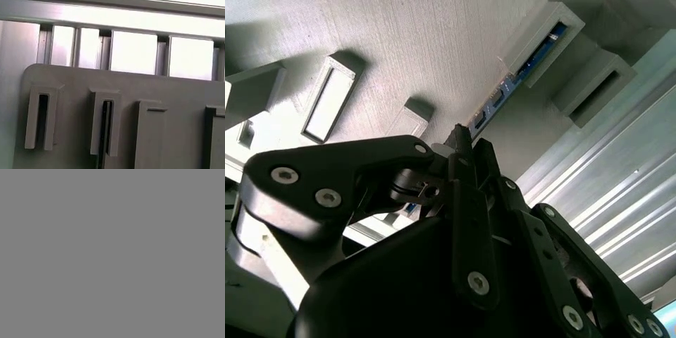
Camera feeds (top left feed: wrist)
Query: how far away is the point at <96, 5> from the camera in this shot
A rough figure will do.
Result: The estimated depth of the point at <96, 5> from the camera is 19 centimetres.
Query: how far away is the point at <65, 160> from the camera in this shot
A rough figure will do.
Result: The estimated depth of the point at <65, 160> from the camera is 18 centimetres.
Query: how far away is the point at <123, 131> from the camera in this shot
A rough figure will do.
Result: The estimated depth of the point at <123, 131> from the camera is 19 centimetres.
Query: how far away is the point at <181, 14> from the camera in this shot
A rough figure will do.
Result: The estimated depth of the point at <181, 14> from the camera is 20 centimetres.
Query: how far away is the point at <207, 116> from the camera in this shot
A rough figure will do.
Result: The estimated depth of the point at <207, 116> from the camera is 19 centimetres.
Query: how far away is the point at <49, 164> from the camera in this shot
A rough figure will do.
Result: The estimated depth of the point at <49, 164> from the camera is 18 centimetres.
